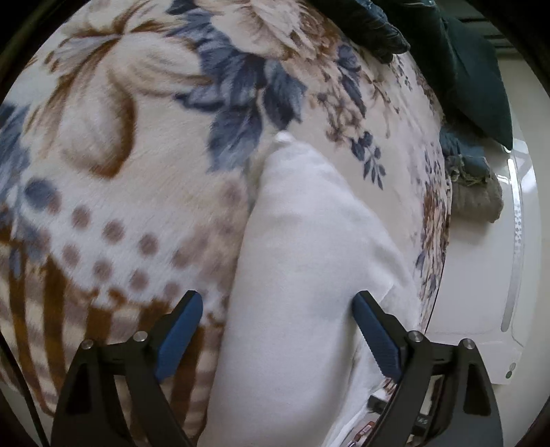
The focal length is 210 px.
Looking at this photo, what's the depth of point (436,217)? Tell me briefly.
About 0.379 meters.

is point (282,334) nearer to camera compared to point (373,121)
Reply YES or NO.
YES

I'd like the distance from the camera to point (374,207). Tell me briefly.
About 0.192 meters.

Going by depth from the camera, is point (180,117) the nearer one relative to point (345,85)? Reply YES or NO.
YES

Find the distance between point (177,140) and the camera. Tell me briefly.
About 0.090 meters from the camera.

